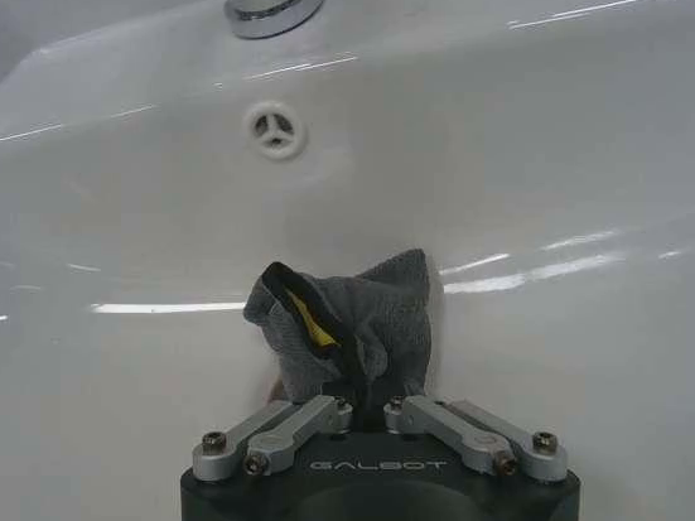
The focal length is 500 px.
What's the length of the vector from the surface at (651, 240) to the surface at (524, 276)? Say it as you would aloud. Two inches.
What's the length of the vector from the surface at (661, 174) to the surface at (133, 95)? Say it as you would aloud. Ten inches.
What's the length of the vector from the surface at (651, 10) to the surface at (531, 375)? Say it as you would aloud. Six inches.
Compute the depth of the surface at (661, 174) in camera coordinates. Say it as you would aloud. Eight inches.
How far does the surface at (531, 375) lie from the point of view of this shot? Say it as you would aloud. Nine inches.
